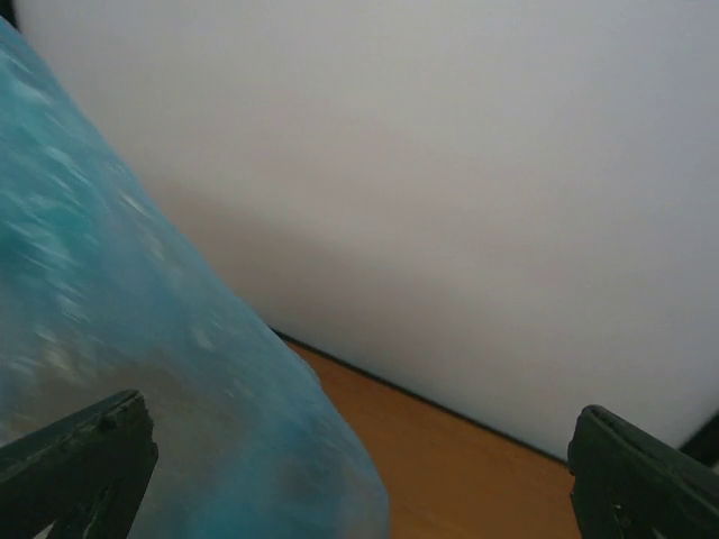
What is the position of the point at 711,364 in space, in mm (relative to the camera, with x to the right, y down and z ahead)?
(450, 124, 555)

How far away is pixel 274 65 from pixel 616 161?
440mm

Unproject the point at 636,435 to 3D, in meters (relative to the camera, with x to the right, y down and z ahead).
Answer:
(0.048, 0.029, 0.076)

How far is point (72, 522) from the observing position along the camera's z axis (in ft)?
0.255

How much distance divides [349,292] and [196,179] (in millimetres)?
315

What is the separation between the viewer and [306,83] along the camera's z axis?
0.580 metres

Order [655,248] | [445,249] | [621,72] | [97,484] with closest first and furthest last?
[97,484]
[621,72]
[655,248]
[445,249]

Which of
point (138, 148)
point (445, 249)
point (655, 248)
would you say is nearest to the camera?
point (655, 248)

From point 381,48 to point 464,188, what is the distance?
19.9 cm

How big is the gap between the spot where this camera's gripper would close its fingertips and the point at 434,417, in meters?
0.654

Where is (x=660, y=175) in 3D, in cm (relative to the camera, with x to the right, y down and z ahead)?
(33.3, -10.2, 48.1)

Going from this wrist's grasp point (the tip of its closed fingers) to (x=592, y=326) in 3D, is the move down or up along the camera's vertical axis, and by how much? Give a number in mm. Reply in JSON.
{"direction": "down", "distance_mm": 47}

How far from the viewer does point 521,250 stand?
0.579 m

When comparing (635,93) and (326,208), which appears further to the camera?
(326,208)

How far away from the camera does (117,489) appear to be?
8.3 cm

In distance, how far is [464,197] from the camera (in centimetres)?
57.3

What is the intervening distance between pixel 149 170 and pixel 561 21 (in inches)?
25.52

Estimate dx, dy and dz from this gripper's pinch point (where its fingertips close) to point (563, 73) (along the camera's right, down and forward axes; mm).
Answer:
(219, -242, 374)

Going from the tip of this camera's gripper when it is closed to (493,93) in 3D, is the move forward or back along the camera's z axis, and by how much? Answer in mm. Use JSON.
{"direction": "forward", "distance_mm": 408}

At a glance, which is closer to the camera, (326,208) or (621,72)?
(621,72)

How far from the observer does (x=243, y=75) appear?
60.8cm

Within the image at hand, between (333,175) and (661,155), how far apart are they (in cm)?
39.8

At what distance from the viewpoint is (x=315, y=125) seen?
0.603 metres

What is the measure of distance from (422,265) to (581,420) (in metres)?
0.553

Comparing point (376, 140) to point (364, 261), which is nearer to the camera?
point (376, 140)

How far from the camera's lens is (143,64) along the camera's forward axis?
66.0 cm

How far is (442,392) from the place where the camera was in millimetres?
736
